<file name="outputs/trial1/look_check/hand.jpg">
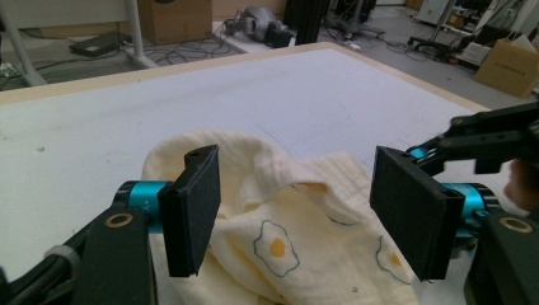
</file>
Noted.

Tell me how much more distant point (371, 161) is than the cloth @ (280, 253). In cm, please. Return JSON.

{"answer_cm": 13.9}

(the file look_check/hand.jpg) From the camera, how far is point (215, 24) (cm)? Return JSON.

{"answer_cm": 261.4}

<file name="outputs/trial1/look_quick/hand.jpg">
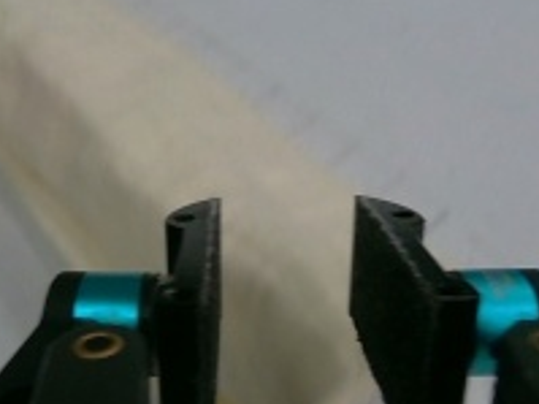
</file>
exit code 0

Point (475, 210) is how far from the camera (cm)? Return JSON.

{"answer_cm": 18.9}

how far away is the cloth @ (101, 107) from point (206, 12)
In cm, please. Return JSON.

{"answer_cm": 7.9}

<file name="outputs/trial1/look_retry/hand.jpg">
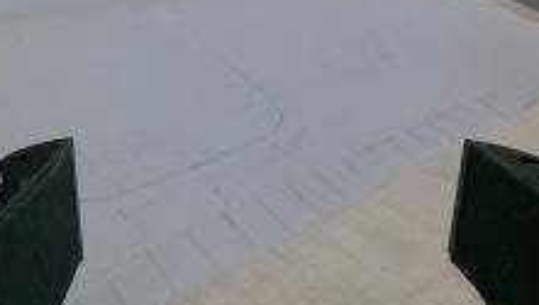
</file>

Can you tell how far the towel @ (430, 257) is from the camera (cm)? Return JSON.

{"answer_cm": 20.2}

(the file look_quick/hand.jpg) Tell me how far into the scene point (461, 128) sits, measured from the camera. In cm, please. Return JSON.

{"answer_cm": 21.2}

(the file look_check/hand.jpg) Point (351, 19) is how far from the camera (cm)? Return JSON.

{"answer_cm": 333.2}

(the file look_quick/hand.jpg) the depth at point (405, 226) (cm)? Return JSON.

{"answer_cm": 8.9}

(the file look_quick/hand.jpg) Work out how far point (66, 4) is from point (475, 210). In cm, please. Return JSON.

{"answer_cm": 17.1}

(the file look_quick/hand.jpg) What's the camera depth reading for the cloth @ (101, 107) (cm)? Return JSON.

{"answer_cm": 18.9}

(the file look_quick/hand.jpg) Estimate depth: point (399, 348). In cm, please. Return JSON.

{"answer_cm": 8.0}

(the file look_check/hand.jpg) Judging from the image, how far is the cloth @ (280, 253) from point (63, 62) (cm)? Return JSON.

{"answer_cm": 212.7}

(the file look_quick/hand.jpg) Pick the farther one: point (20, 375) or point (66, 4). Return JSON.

{"answer": "point (66, 4)"}

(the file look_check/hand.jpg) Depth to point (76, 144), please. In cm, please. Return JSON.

{"answer_cm": 24.6}

